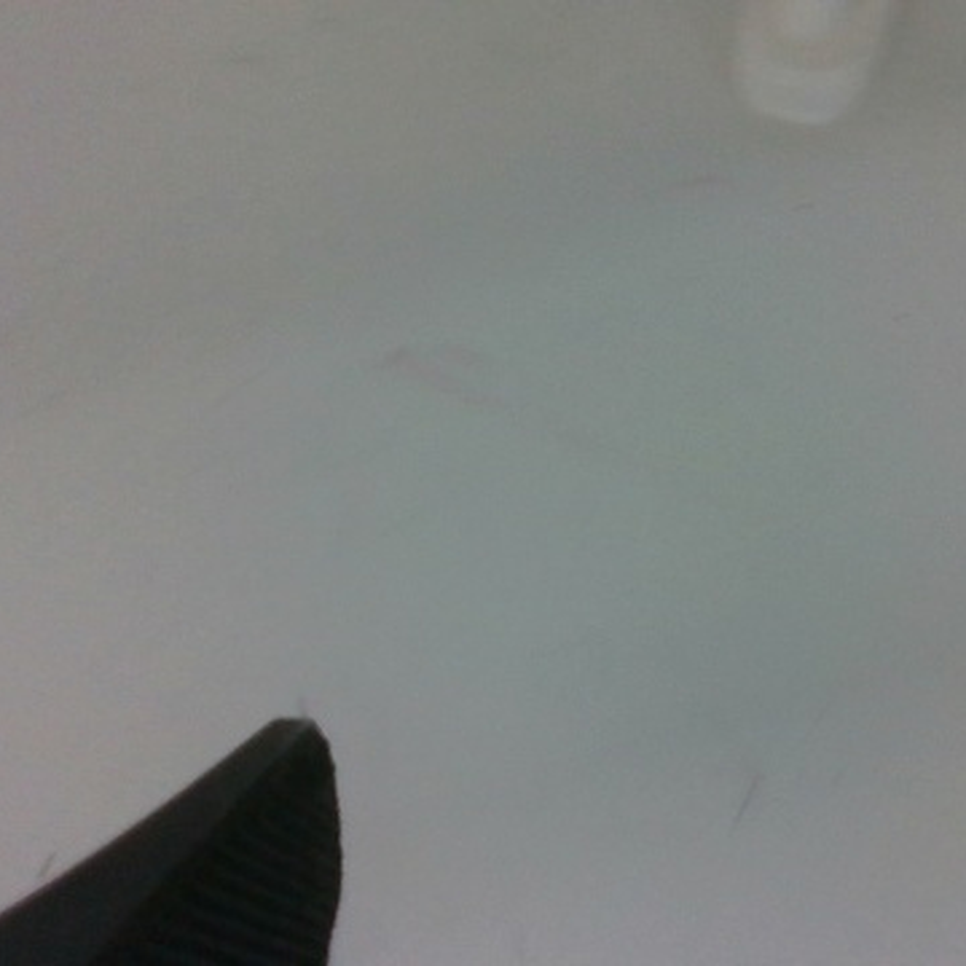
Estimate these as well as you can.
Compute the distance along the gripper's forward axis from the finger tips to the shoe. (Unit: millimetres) 350 millimetres
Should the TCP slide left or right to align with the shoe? right
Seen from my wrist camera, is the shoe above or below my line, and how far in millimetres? up 62 millimetres
